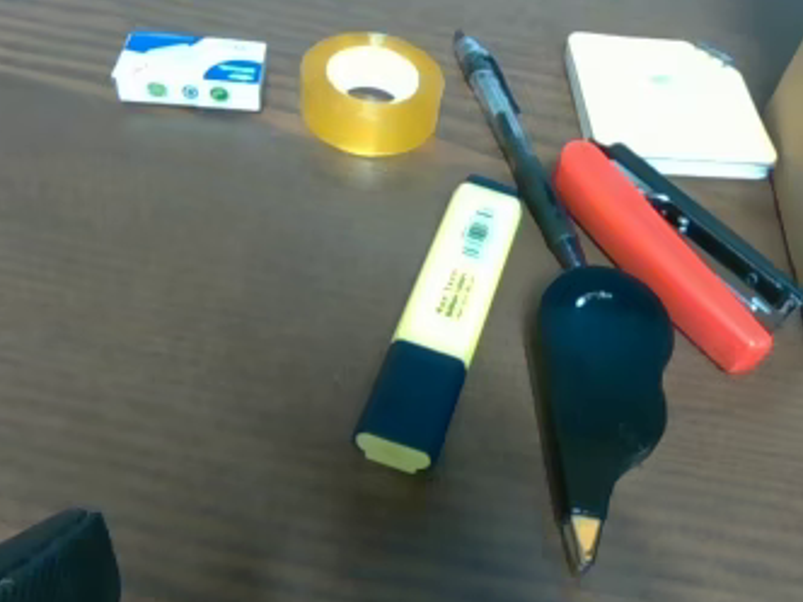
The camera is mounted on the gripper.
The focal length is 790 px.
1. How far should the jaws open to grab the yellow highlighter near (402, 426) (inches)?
0.9 in.
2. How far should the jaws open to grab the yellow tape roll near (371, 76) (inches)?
2.1 in.
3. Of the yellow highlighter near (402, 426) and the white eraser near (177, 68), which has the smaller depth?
The yellow highlighter.
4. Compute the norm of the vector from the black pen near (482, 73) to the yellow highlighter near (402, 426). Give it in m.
0.175 m.
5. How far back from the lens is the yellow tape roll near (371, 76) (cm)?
31.1 cm.
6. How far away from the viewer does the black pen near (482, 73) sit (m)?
0.333 m.
